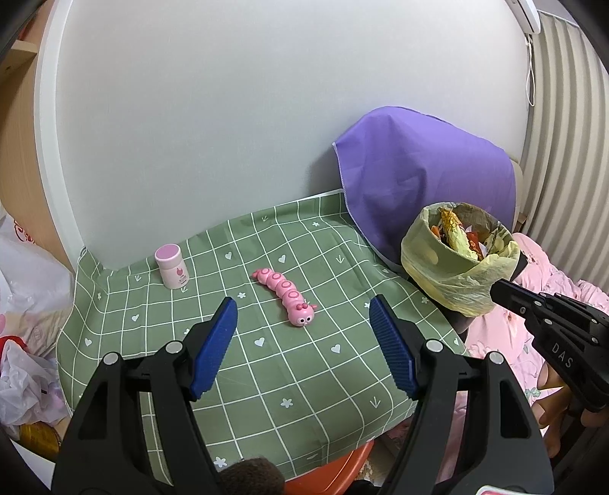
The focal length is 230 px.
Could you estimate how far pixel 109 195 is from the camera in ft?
1.041

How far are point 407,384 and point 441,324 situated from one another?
1.170 feet

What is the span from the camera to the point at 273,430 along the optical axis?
20.0 centimetres

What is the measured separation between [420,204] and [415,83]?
0.346 m

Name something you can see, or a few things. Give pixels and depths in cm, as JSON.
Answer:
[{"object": "green checked tablecloth", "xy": [267, 381], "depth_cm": 25.9}, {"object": "pink caterpillar toy", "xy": [287, 295], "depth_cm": 35.8}, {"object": "yellow bag", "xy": [459, 263], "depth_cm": 30.8}]

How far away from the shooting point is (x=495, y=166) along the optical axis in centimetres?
64.9

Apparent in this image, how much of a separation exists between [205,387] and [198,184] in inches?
15.78

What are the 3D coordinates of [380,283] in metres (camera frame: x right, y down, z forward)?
(0.137, 0.068, 0.385)

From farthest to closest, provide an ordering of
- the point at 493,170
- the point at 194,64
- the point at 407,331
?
1. the point at 493,170
2. the point at 194,64
3. the point at 407,331

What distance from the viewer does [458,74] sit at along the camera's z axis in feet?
1.650

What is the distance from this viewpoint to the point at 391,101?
0.472 metres

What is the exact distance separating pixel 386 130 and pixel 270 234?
33.6 centimetres

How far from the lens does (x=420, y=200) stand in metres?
0.473

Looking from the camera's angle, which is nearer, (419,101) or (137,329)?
(137,329)

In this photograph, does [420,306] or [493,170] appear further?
[493,170]

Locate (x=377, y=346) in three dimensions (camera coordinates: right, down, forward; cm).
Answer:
(11.2, 15.0, 30.9)

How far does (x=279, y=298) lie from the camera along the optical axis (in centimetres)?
38.3

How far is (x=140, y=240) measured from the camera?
0.390 m
